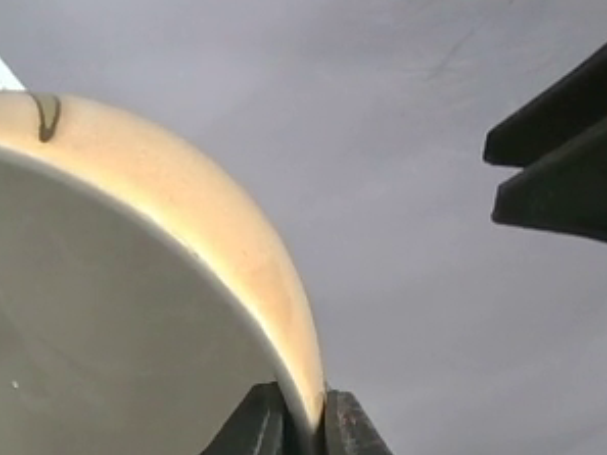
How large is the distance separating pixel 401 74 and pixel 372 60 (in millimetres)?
18

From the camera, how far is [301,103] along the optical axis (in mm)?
448

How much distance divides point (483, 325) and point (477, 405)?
0.090 meters

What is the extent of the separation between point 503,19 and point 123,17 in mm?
192

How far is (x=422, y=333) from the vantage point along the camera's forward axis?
567mm

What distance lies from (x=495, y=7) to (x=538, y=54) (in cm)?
3.7

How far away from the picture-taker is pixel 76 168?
0.117m

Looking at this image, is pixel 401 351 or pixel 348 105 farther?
pixel 401 351

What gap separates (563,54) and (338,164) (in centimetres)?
13.6

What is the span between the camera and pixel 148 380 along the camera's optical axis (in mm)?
176

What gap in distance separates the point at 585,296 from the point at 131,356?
0.429 metres

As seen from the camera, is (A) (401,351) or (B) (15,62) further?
(A) (401,351)

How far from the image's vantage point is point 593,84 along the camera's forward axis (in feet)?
0.959

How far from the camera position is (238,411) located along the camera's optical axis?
0.128 meters

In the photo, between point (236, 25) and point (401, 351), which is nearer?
point (236, 25)

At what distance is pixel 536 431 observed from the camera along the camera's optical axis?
635 millimetres

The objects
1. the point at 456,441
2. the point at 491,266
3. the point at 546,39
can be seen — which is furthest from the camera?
the point at 456,441

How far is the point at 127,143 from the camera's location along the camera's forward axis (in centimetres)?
13.1

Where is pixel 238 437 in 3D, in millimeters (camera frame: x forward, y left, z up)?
(113, 9, -30)

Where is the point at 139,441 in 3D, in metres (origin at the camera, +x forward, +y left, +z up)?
(0.178, 0.037, -0.049)

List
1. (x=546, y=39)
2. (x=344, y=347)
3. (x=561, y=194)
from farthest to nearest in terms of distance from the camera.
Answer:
(x=344, y=347) → (x=546, y=39) → (x=561, y=194)

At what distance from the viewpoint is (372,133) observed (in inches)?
18.11

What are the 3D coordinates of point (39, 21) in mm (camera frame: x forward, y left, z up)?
(423, 135, 105)
